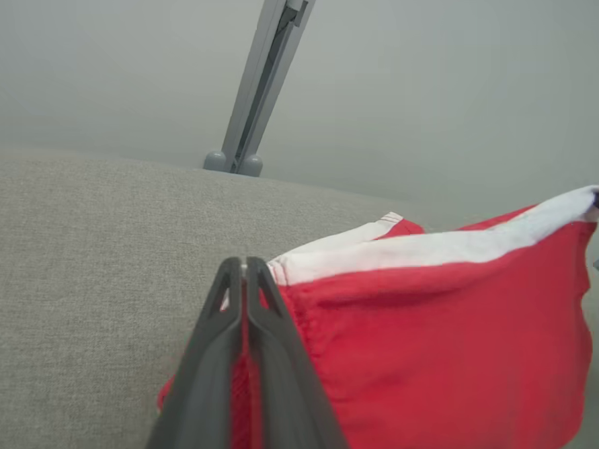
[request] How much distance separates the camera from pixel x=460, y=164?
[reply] 796 mm
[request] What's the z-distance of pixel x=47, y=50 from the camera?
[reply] 402 mm
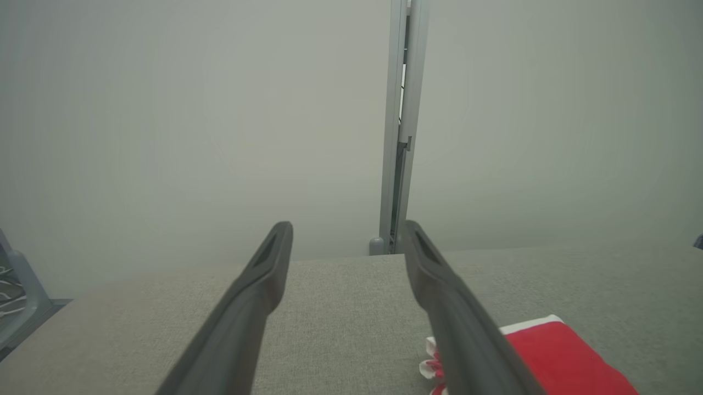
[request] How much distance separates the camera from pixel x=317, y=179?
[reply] 628 mm
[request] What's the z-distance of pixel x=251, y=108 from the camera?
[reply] 557 mm
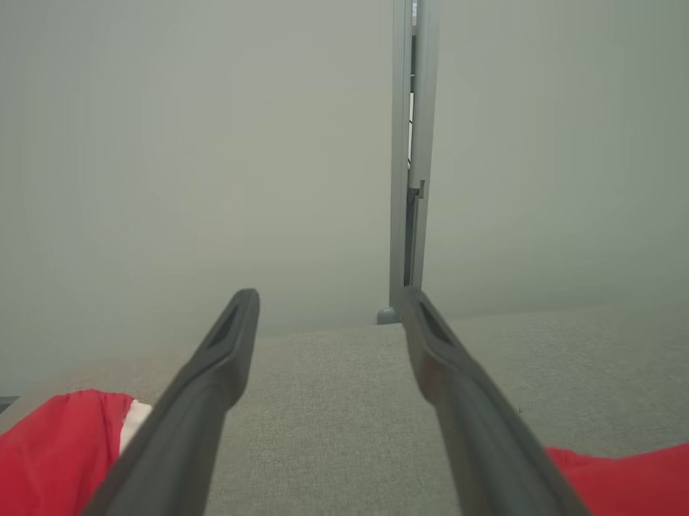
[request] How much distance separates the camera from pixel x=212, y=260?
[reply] 668 mm
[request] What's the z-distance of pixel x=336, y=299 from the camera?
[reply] 727 mm
